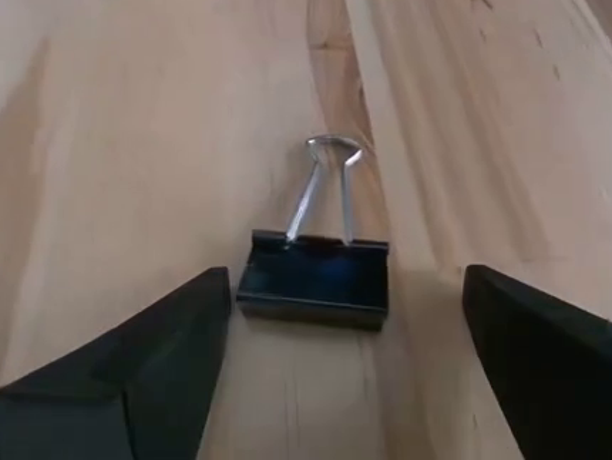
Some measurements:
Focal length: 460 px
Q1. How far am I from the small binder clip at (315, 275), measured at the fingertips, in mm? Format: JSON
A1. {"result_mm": 14}

